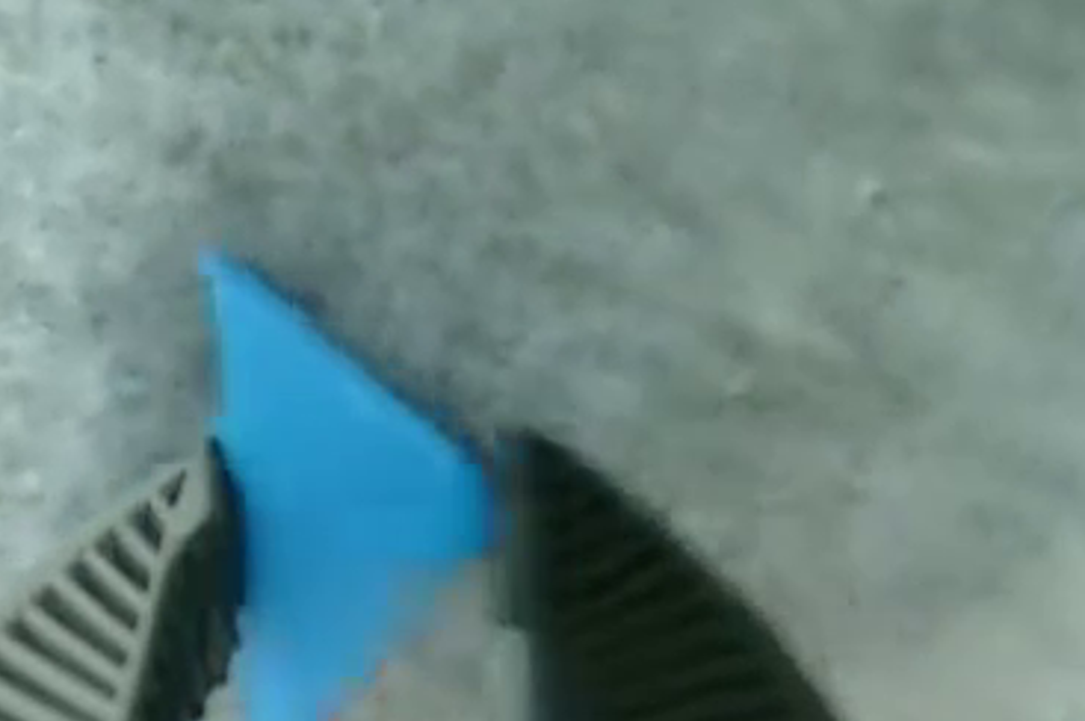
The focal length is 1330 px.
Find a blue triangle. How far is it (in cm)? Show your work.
Location: (329, 503)
Opposite edges: (239, 514), (493, 489)
Size in pixels = sqrt((493 - 239)**2 + (514 - 489)**2) = 255 px
Real size ~ 2.2 cm
Depth = focal length * real size / size in pixels = 1330 * 2.2 / 255 = 11.5 cm
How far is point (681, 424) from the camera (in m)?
0.123
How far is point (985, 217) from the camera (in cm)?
11.9
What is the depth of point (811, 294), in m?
0.120
